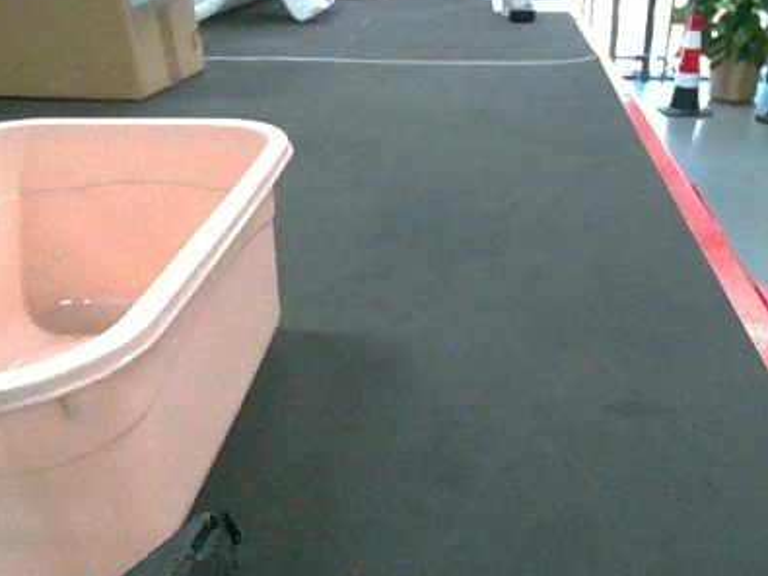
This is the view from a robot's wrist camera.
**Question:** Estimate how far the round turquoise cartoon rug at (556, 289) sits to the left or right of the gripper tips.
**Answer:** No round turquoise cartoon rug in view.

**Question:** How far apart sideways are the gripper tips and the box at (51, 382), and in what direction?
**Answer:** 15.4 cm to the left.

